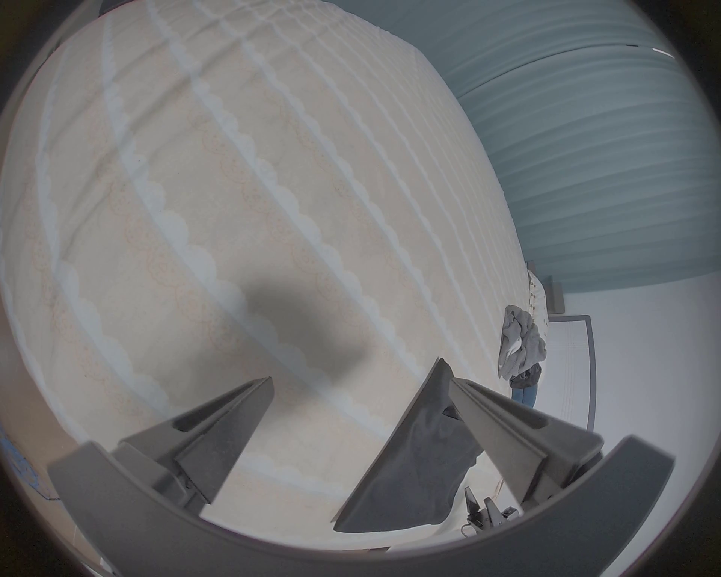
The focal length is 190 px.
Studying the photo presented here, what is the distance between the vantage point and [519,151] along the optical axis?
0.827 m

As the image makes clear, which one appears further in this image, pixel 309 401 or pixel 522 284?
pixel 522 284

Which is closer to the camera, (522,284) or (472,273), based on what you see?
(472,273)

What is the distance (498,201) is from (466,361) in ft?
2.498

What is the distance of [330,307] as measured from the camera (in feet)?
0.503

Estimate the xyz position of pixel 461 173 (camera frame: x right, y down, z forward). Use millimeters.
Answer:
(247, -279, 396)

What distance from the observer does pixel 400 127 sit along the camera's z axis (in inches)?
9.87

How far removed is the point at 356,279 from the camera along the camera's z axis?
0.563 ft

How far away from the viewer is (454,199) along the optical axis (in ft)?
1.097

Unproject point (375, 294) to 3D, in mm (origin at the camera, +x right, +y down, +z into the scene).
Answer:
(16, 5, 184)

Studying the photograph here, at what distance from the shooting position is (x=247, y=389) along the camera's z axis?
0.072 m

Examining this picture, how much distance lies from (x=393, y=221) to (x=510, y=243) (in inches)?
31.40

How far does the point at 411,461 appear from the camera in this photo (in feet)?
0.598

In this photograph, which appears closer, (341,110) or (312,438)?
(312,438)

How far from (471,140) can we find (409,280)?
0.796m

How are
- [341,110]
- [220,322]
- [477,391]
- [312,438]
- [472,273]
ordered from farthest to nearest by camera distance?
[472,273], [341,110], [312,438], [220,322], [477,391]

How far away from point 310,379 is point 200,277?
102mm

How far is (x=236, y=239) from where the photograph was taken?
11.3cm

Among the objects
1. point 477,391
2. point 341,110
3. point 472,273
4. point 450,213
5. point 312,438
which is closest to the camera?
point 477,391

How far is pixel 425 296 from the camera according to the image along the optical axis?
9.22 inches

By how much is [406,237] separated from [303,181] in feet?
0.429

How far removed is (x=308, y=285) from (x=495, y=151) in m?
1.471

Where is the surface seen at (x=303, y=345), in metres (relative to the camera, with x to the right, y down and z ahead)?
(-0.040, 0.040, 0.136)
